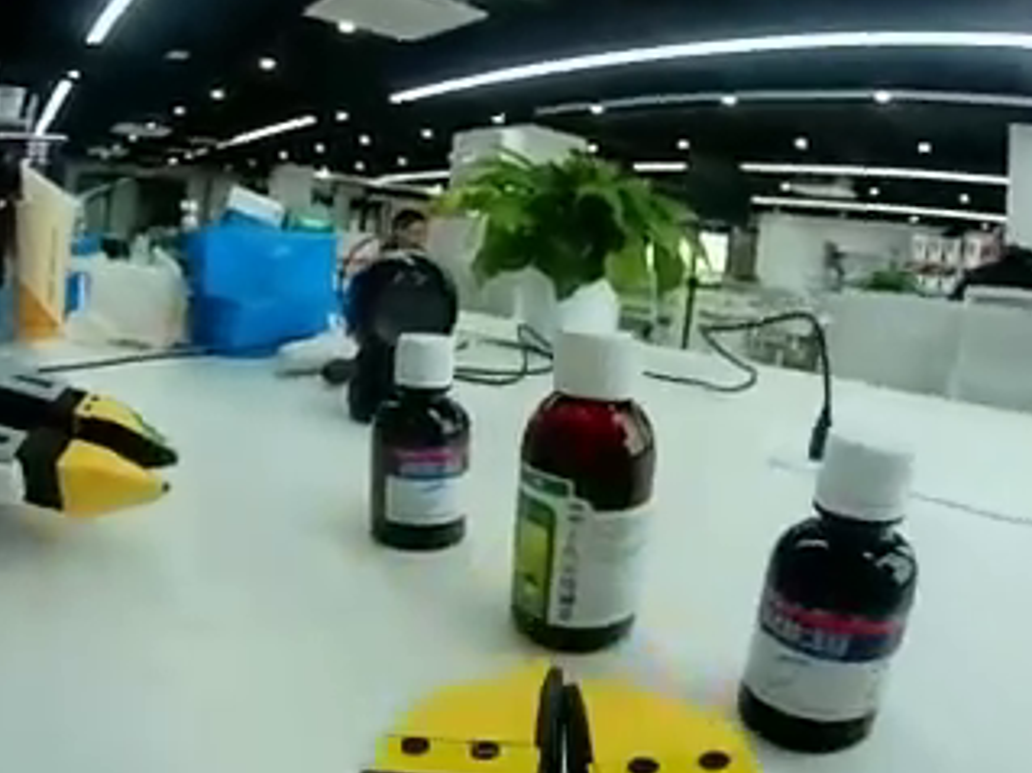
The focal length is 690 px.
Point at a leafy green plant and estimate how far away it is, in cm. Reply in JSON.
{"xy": [574, 218], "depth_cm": 94.5}
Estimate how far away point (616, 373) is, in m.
0.23
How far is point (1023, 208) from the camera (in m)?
4.40
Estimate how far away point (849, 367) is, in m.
1.28
